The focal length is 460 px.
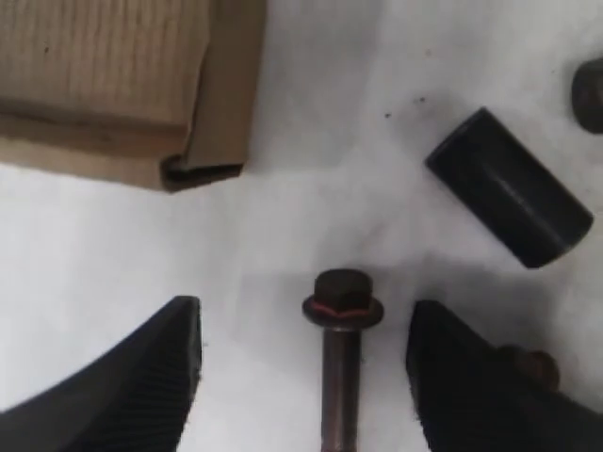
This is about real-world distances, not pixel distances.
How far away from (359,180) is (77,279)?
3.80 inches

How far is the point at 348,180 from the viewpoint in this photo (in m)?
0.13

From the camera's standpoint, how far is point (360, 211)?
0.417 ft

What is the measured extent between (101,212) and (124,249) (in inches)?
0.54

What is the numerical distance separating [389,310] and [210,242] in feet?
0.18

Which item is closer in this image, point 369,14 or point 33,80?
point 369,14

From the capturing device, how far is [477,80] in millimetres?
116

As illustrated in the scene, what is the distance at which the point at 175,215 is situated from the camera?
5.52 inches

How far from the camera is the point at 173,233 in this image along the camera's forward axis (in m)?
0.14

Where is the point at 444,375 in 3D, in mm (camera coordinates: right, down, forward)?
(29, 34, 95)

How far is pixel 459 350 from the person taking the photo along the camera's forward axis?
0.294ft

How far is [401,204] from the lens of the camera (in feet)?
0.41

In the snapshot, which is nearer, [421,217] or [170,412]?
[170,412]

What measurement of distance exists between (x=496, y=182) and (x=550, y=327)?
0.04 m

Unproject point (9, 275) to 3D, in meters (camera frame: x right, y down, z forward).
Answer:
(-0.098, 0.023, 0.157)

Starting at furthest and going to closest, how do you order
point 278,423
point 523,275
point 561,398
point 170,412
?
point 278,423, point 523,275, point 170,412, point 561,398

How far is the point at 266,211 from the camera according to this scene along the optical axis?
13.3cm

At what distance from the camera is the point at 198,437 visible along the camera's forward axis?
0.488ft

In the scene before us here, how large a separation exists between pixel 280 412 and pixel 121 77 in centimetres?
11.0

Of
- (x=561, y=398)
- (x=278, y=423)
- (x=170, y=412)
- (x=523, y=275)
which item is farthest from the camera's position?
(x=278, y=423)

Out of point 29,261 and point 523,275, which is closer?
point 523,275

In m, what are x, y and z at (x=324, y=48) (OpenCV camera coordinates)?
(0.006, -0.042, 0.124)

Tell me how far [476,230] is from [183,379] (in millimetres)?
80
